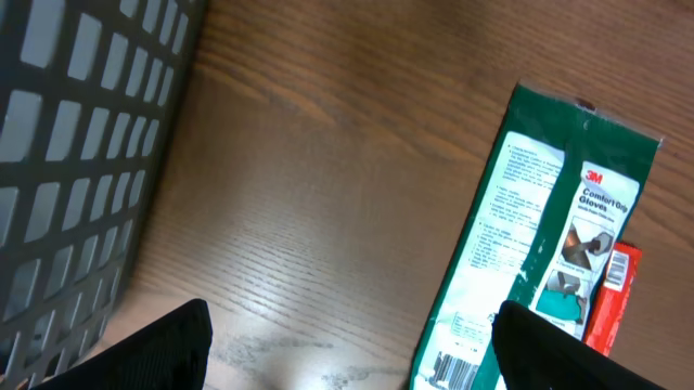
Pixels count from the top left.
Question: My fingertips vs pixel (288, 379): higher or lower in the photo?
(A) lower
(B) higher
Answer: B

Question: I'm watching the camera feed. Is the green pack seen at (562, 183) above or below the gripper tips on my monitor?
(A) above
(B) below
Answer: A

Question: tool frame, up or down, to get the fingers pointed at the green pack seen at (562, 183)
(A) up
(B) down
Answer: B

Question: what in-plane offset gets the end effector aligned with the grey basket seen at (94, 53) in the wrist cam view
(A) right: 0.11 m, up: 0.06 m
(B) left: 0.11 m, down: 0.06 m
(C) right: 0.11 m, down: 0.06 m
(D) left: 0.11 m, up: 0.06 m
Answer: D

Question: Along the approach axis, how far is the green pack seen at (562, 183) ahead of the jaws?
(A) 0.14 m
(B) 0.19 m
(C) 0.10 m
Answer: B

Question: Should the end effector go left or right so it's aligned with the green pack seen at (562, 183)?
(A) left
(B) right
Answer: B

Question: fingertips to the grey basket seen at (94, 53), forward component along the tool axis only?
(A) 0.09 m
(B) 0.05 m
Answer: A

